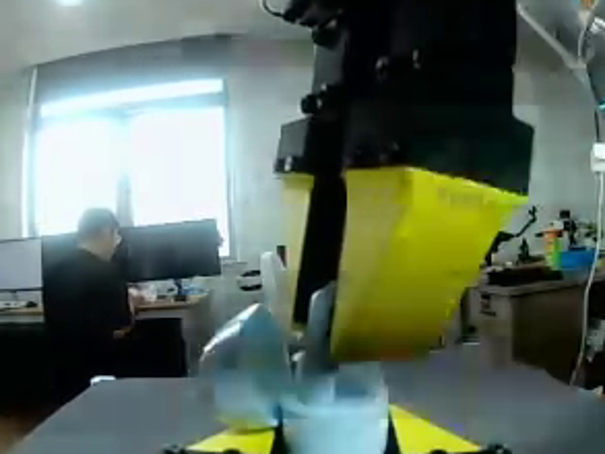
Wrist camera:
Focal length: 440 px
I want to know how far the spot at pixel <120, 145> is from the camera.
290 centimeters
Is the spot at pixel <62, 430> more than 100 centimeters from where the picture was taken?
no
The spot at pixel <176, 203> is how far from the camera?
290 centimeters
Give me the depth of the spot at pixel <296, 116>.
293 centimeters
